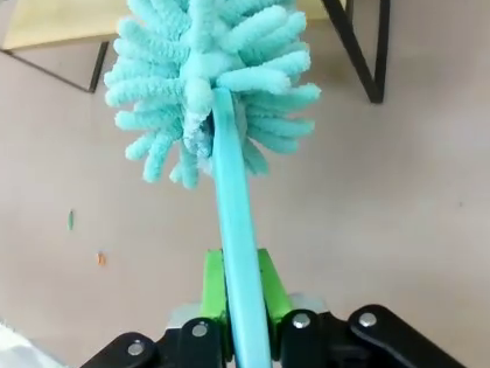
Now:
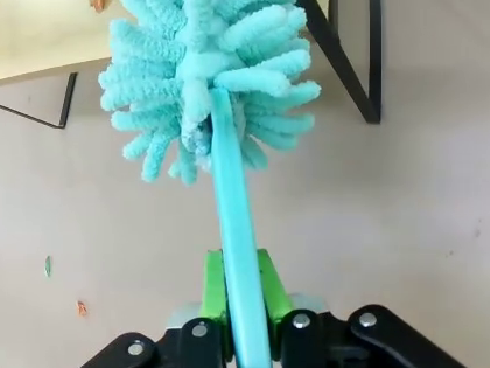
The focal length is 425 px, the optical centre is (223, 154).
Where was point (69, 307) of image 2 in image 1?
[88, 261]
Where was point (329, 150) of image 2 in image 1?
[339, 124]
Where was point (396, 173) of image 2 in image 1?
[396, 148]
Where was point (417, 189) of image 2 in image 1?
[413, 163]
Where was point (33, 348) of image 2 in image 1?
[48, 299]
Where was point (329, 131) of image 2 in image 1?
[340, 108]
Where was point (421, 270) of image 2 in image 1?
[414, 233]
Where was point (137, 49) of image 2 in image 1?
moved
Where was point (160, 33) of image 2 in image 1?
moved
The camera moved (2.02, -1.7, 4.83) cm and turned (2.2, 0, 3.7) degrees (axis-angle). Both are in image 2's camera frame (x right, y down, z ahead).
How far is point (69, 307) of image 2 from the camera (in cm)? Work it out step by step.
Same point in image 1: (88, 261)
Lens distortion: too large to triangulate
Depth by eye ≈ 47.5 cm
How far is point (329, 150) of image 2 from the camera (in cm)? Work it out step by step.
Same point in image 1: (339, 124)
Lens distortion: small
Corrected for the turn = (339, 124) rotated by (-2.2, 0, -3.7) degrees = (337, 133)
Disparity in y = 133 − 150 = -17 px
Pixels from centre = 133 − 154 = -21 px
Depth = (focal length × move down − pixels from centre × move ahead) ÷ disparity = (425 × (-1.7) − (-21) × 4.83) ÷ (-17) = (-722.5 − (-101.43)) ÷ (-17) = -621.07 ÷ (-17) = 36.5 cm
